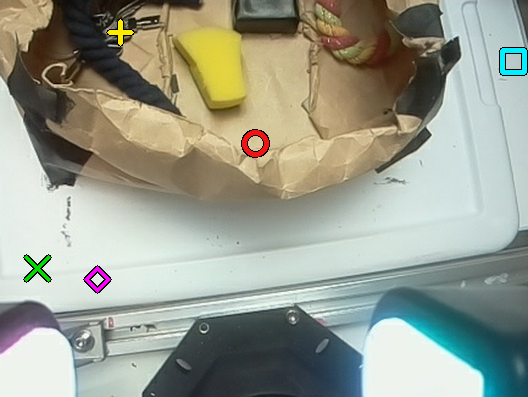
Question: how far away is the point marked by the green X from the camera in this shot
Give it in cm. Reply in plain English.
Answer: The range from the camera to the point marked by the green X is 27.3 cm.

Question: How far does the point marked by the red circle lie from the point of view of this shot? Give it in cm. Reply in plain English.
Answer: The z-distance from the camera to the point marked by the red circle is 29.2 cm.

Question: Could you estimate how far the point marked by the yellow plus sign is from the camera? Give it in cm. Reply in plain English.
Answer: From the viewpoint of this photo, the point marked by the yellow plus sign is 28.4 cm away.

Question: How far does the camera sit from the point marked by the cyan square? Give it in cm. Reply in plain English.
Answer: Seen from the camera, the point marked by the cyan square lies at a depth of 31.9 cm.

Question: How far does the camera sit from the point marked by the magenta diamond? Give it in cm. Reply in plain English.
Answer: The range from the camera to the point marked by the magenta diamond is 27.7 cm.

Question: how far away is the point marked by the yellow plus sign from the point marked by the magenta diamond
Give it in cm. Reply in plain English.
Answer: From the point marked by the magenta diamond to the point marked by the yellow plus sign it is 18.3 cm.

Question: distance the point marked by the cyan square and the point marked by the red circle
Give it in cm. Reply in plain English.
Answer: Going straight from the point marked by the cyan square to the point marked by the red circle covers 21.1 cm.

